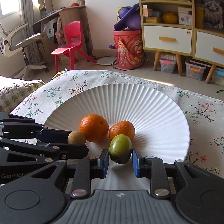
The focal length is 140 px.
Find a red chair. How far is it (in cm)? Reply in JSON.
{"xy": [70, 42], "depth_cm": 124.4}
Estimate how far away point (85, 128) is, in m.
0.184
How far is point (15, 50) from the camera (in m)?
1.064
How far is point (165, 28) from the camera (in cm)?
77.7
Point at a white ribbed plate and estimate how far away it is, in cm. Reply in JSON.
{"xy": [140, 100], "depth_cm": 23.0}
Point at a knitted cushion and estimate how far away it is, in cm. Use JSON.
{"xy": [7, 96], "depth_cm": 32.1}
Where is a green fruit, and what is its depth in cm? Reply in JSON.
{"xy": [120, 151], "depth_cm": 13.3}
